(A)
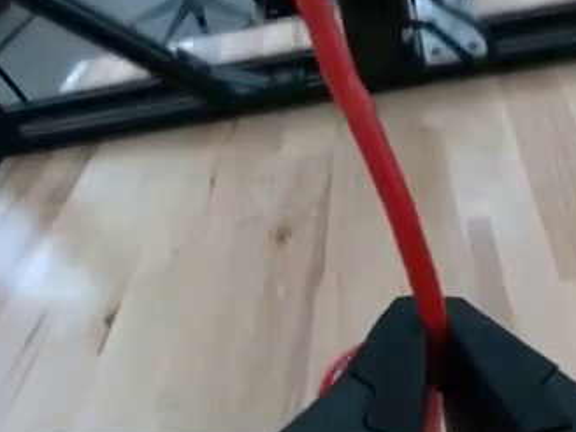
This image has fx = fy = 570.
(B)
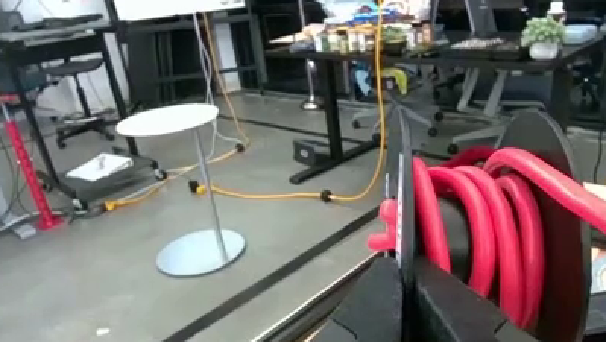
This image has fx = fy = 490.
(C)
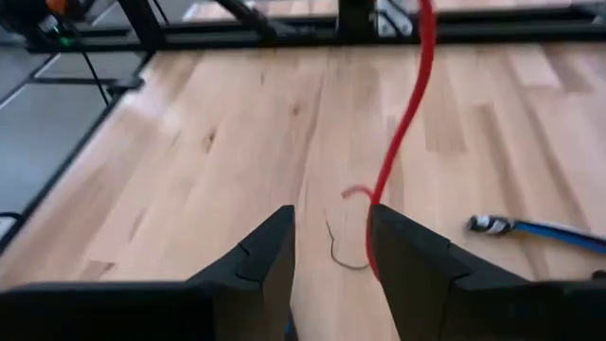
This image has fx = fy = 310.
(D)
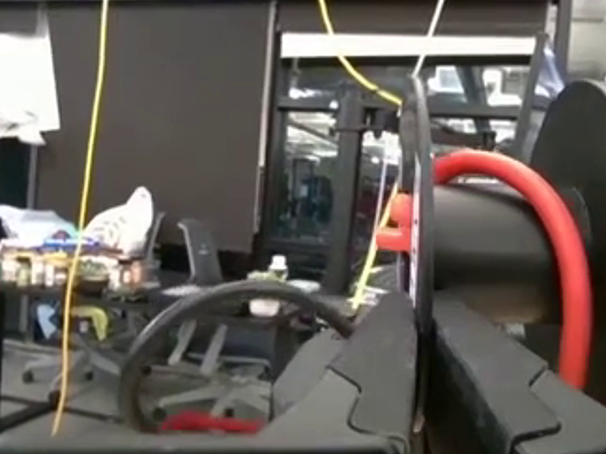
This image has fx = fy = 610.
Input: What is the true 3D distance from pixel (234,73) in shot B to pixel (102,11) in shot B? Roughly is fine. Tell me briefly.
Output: ~2392mm
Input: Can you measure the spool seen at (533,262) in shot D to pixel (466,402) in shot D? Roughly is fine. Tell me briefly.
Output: It's about 63mm.
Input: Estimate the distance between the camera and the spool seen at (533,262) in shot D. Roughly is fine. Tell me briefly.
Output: Approximately 125mm.
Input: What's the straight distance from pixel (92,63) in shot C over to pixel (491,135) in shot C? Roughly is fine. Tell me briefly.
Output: Around 659mm, point to point.
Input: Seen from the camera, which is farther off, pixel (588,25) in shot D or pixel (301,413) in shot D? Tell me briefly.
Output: Pixel (588,25) in shot D is deeper.
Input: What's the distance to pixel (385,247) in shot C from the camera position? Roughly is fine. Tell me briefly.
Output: About 88mm.
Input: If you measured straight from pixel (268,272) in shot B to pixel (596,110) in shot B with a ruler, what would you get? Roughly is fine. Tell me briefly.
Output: Roughly 2381mm in a straight line.
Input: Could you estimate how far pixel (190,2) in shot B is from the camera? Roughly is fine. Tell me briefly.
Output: That's 4406mm.
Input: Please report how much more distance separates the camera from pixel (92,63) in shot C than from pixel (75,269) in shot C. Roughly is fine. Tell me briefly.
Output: Pixel (92,63) in shot C is farther by 253mm.
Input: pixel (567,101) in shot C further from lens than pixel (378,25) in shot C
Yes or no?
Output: no
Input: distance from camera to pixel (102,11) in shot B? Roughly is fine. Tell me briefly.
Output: Depth: 3362mm.
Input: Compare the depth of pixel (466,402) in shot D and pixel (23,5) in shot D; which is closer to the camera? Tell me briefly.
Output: Closer: pixel (466,402) in shot D
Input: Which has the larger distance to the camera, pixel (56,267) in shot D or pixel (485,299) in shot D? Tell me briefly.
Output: Pixel (56,267) in shot D, it's more distant.
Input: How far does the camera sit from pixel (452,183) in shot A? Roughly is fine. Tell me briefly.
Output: I'd say 366mm.
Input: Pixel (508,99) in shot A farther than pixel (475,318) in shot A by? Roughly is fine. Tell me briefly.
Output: 328mm farther.
